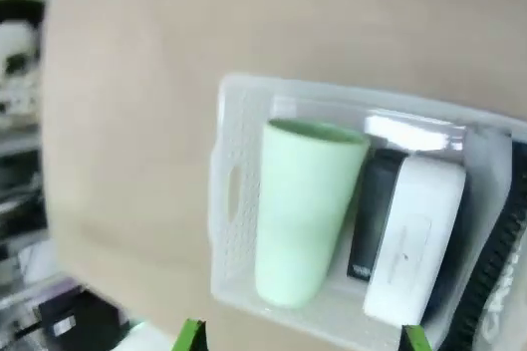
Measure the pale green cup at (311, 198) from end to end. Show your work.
Real size ≈ 16.6 cm
Endpoints: (303, 304), (317, 123)
Apparent size = √((317 − 303)² + (304 − 123)²) = 182 px
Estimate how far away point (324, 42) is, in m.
0.30
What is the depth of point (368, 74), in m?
0.29
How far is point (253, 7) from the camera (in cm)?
32.0
